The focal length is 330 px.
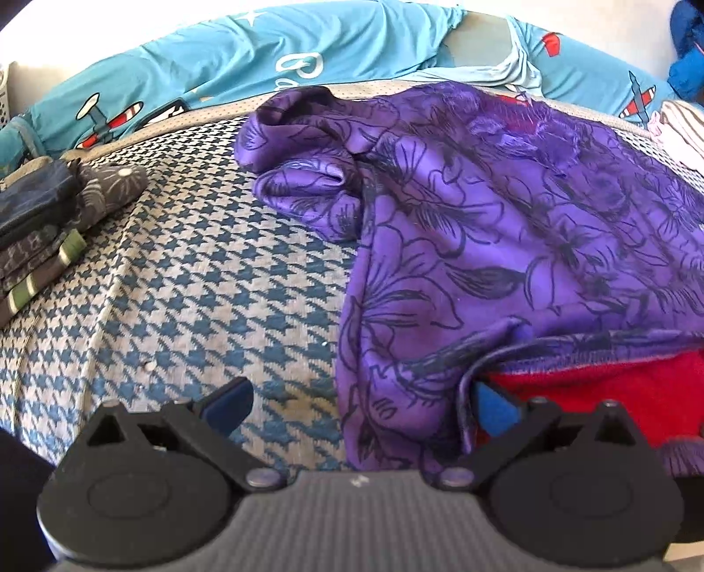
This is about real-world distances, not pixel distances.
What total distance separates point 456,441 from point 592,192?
0.311 m

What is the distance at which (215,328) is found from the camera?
0.184 m

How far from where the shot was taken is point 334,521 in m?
0.047

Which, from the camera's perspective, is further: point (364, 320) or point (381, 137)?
point (381, 137)

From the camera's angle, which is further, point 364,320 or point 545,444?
point 364,320

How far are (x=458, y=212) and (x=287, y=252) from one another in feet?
0.420

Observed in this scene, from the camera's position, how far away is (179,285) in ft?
0.679

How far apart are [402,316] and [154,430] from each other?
0.423 feet

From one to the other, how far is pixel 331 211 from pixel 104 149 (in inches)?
19.02

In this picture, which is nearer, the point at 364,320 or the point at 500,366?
the point at 500,366

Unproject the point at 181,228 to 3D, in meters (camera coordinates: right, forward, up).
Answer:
(-0.156, 0.251, 0.064)

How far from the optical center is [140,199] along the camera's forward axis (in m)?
0.272

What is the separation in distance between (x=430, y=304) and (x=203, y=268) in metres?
0.159

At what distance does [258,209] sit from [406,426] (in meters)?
0.215

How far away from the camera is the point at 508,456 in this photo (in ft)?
0.210

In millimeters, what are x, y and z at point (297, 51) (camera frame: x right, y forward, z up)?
(-96, 391, 387)

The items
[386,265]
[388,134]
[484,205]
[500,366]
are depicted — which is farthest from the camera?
[388,134]

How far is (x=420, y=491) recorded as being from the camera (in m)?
0.055

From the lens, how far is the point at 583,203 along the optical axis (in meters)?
0.255

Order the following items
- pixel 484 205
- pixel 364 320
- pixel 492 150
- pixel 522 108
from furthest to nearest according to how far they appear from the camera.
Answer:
1. pixel 522 108
2. pixel 492 150
3. pixel 484 205
4. pixel 364 320

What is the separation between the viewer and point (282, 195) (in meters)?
0.240

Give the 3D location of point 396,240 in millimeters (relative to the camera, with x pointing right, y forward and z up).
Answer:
(23, 203, 38)

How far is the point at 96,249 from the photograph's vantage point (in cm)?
24.1
